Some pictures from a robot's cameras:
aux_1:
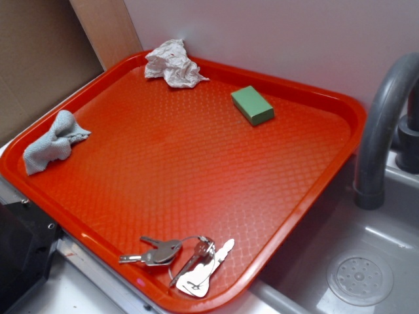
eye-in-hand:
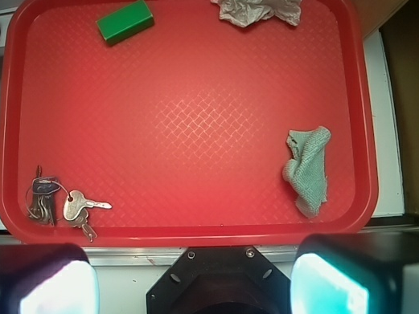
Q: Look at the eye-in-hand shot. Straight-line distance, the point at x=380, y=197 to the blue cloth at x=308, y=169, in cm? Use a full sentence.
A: A straight line from the point at x=380, y=197 to the blue cloth at x=308, y=169 would be 11.4 cm long.
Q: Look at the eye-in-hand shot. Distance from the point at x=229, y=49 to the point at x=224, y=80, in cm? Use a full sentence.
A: The point at x=224, y=80 and the point at x=229, y=49 are 4.2 cm apart.
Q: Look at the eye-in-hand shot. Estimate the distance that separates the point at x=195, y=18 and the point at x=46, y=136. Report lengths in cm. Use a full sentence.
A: From the point at x=195, y=18 to the point at x=46, y=136 it is 23.7 cm.
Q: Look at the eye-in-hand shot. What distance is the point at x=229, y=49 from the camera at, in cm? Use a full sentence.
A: The range from the camera to the point at x=229, y=49 is 33.3 cm.
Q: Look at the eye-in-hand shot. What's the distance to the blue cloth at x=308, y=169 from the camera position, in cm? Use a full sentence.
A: The distance between the camera and the blue cloth at x=308, y=169 comes out to 29.9 cm.
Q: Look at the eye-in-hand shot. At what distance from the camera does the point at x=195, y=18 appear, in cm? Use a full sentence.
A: Measured from the camera, the point at x=195, y=18 is 33.5 cm away.
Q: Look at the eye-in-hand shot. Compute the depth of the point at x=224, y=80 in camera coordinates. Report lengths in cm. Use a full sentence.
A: The distance between the lens and the point at x=224, y=80 is 32.8 cm.
